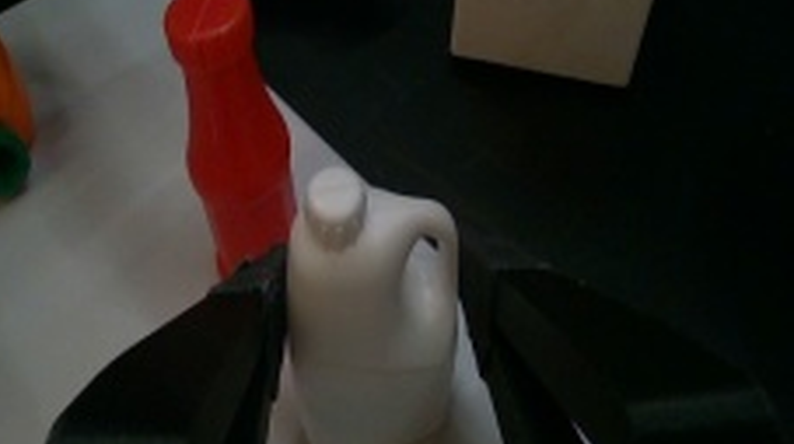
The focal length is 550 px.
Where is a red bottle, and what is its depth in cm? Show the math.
Position in the image: (239, 141)
Edges: (189, 134), (276, 109)
Span in pixels = √((276 − 189)² + (134 − 109)²) = 91 px
Actual span ≈ 2.3 cm
Depth = focal length × actual span ÷ span in pixels = 550 × 2.3 ÷ 91 = 13.9 cm
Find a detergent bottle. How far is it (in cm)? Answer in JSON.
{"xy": [372, 274], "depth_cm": 11.6}
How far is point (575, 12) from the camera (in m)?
0.21
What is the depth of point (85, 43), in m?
0.26
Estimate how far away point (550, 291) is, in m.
0.10
